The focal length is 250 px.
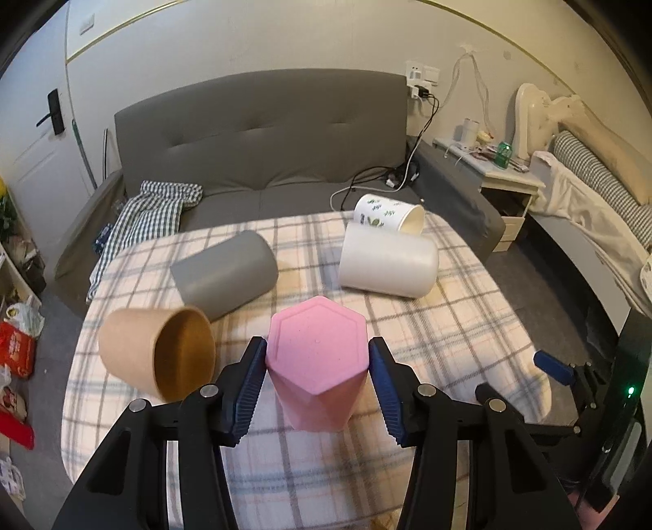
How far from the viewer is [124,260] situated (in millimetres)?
326

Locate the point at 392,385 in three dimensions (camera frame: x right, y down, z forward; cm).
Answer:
(2.6, 3.7, 7.8)

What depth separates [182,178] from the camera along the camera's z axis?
805mm

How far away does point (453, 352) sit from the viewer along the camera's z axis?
0.228m

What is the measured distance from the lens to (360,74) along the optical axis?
0.668 m

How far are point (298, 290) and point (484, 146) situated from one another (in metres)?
1.221

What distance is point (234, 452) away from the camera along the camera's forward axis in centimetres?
16.5

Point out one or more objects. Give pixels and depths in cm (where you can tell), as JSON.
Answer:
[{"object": "pink hexagonal cup", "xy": [316, 361], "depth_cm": 10.2}, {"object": "leaf-printed paper cup", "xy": [388, 214], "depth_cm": 29.9}, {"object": "brown paper cup", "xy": [157, 352]}, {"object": "white cup", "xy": [387, 262], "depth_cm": 24.2}, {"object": "grey sofa", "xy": [261, 135], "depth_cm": 76.9}, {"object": "grey cup", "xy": [226, 275], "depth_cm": 22.8}]

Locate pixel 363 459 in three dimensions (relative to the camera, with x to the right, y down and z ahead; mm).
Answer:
(38, 146, 163)

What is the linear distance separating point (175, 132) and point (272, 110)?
366 millimetres

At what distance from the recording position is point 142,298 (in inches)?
10.83

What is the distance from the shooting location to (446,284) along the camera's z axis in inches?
11.57

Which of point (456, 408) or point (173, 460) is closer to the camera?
point (456, 408)

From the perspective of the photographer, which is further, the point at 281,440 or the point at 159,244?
the point at 159,244

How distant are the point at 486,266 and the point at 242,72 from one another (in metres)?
1.372

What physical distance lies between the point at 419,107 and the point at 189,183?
1.015 m

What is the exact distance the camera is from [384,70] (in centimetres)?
72.3

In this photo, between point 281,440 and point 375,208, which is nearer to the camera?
point 281,440
